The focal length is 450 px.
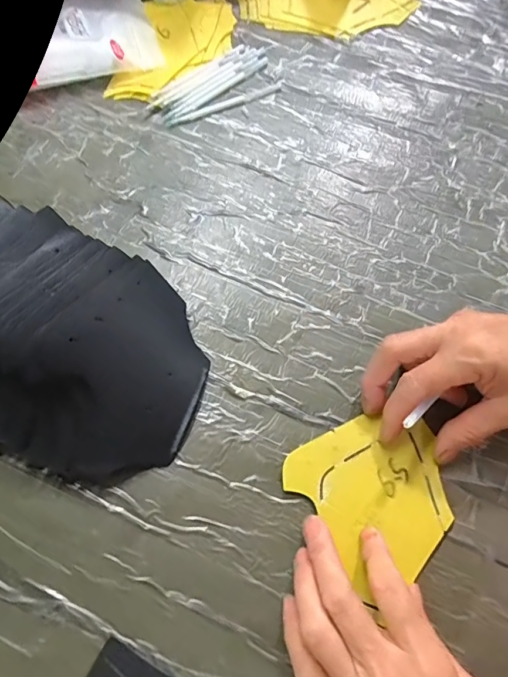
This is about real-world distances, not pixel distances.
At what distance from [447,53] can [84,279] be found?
15.82 inches

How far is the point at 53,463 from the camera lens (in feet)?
0.94

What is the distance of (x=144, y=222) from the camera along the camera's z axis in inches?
14.50

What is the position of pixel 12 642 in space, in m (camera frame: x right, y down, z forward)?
(-0.141, 0.177, 0.262)

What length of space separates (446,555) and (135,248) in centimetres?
30.9

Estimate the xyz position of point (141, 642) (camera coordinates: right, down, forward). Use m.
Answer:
(-0.066, 0.178, 0.264)

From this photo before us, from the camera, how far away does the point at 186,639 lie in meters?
0.27

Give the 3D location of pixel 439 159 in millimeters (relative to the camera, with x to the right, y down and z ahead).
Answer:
(160, -155, 391)

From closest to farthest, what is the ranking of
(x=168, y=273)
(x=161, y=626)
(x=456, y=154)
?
(x=161, y=626) → (x=168, y=273) → (x=456, y=154)

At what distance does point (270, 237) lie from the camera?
36.4 centimetres

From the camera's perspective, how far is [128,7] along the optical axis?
0.42 m

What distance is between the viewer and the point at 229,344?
0.33m

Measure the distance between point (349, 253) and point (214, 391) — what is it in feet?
0.50

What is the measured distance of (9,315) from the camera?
10.79 inches

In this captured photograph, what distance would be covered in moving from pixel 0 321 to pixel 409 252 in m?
0.30

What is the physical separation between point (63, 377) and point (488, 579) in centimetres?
28.7

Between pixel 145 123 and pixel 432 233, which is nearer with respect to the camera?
pixel 432 233

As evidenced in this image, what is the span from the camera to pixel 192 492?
0.29 m

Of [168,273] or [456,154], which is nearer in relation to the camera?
[168,273]

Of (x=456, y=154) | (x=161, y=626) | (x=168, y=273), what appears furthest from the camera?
(x=456, y=154)

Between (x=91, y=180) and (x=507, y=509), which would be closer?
(x=507, y=509)

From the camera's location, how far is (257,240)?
1.195ft

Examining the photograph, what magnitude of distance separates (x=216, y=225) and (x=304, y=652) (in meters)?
0.29
